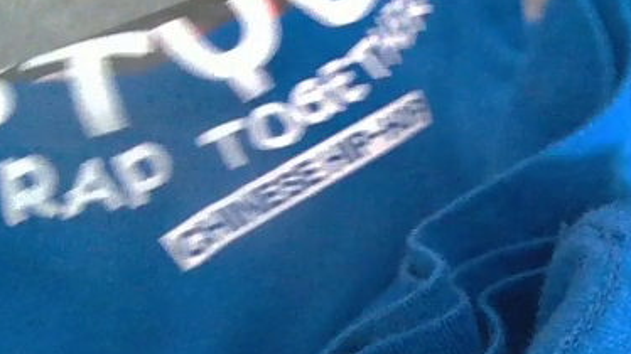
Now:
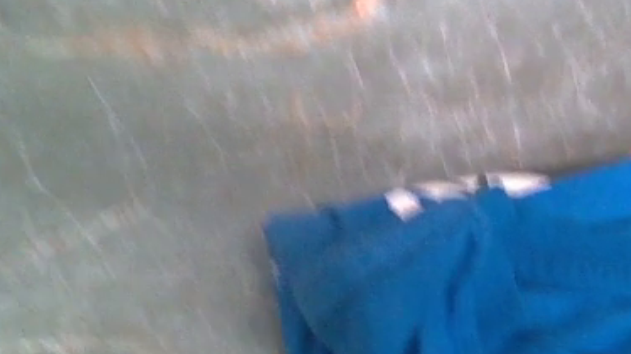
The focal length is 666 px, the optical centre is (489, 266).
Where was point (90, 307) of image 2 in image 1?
out of view
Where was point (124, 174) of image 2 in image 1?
out of view
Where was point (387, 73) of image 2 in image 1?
out of view
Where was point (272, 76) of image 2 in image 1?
out of view
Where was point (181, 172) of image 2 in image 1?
out of view
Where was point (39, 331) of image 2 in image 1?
out of view
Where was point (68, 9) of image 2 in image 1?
out of view
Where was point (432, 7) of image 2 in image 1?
out of view
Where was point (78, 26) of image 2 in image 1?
out of view
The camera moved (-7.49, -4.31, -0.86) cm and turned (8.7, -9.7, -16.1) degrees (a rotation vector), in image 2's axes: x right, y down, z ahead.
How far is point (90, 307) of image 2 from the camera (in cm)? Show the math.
In image 1: out of view, so can't triangulate
Estimated depth ≈ 16.9 cm
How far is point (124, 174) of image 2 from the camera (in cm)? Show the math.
In image 1: out of view, so can't triangulate
Estimated depth ≈ 17.7 cm
